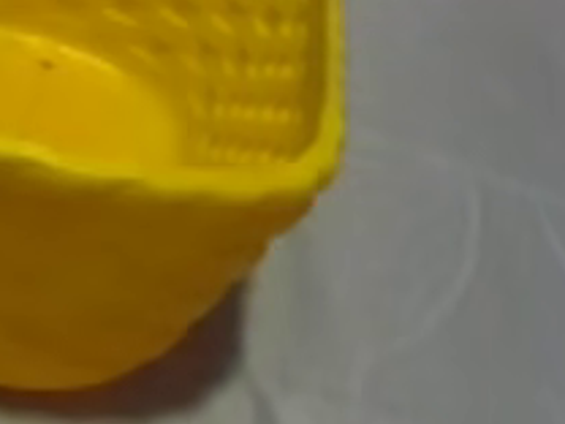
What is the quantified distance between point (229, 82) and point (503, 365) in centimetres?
15.6

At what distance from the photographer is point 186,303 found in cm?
29.8

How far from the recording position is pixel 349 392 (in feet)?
1.219

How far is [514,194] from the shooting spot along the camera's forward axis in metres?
0.516

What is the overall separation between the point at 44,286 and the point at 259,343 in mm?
117

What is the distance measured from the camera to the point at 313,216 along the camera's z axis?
0.437 metres

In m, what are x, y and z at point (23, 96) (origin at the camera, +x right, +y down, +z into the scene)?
(-0.104, -0.048, 0.417)

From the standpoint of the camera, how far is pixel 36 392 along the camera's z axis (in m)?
0.317

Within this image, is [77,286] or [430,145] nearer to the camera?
[77,286]

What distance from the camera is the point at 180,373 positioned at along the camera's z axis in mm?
347

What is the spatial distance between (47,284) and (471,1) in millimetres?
460

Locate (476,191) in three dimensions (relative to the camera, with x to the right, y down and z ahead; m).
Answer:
(0.093, -0.011, 0.502)

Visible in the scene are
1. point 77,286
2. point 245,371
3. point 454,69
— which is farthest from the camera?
point 454,69

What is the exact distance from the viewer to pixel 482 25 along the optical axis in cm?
64.4

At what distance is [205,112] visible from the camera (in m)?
0.422

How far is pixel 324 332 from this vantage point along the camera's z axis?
389 mm

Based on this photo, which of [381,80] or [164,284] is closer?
[164,284]

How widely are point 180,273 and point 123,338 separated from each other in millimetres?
33

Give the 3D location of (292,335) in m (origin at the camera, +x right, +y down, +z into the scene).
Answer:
(0.003, 0.044, 0.381)

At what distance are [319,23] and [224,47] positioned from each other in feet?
0.233

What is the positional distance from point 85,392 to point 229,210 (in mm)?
99

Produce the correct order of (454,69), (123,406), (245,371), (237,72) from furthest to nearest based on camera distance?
1. (454,69)
2. (237,72)
3. (245,371)
4. (123,406)

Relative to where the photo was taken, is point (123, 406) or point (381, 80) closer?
point (123, 406)
